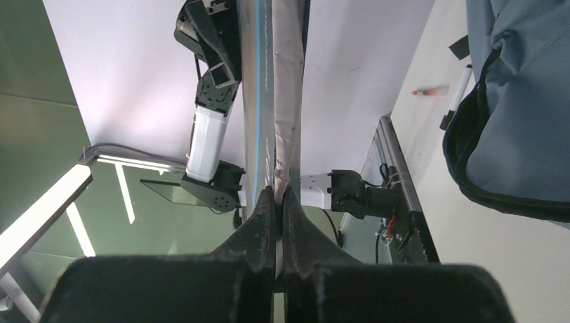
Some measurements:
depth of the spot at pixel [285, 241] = 0.088 m
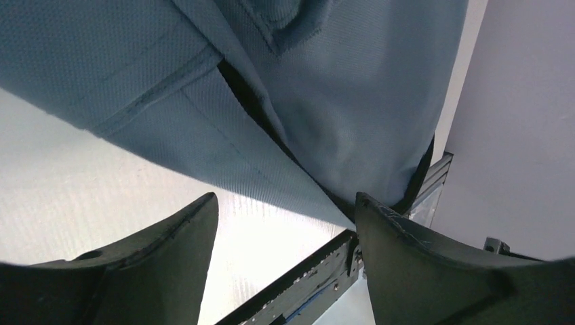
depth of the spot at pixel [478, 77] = 0.594 m
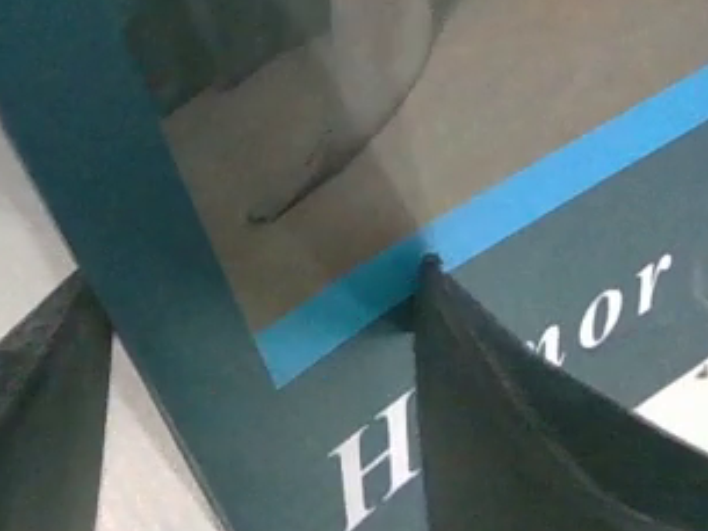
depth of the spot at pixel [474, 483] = 0.103 m
